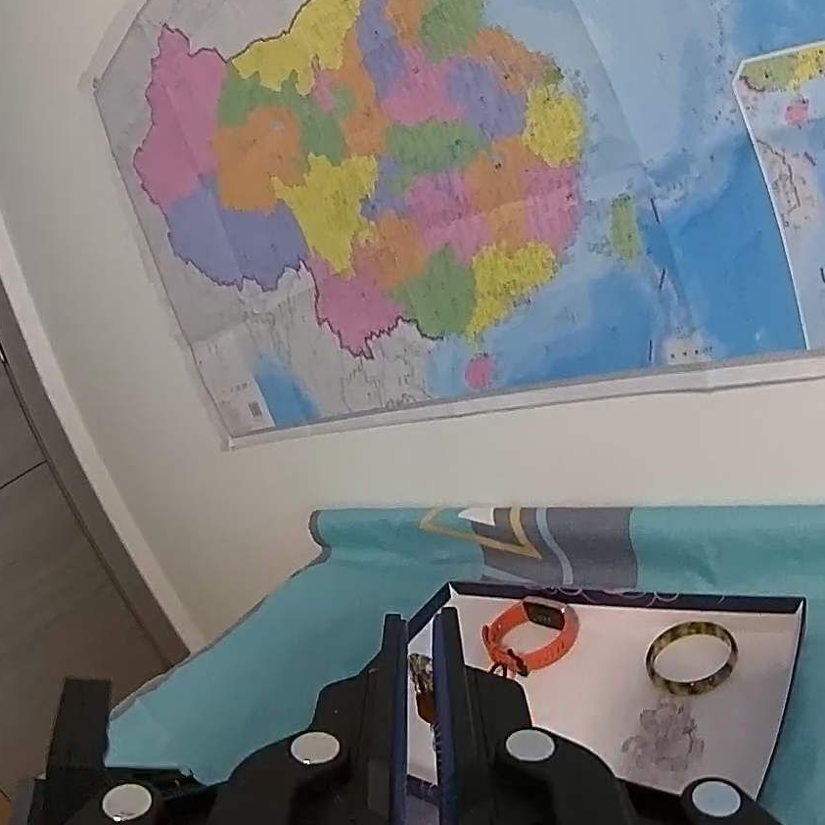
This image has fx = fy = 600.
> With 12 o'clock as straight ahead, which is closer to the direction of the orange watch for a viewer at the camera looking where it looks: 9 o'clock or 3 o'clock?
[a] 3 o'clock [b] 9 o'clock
a
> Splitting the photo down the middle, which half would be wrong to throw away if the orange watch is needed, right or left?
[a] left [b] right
b
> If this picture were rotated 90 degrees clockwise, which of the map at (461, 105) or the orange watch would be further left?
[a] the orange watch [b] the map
a
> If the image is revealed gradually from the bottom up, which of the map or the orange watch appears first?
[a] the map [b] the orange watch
b
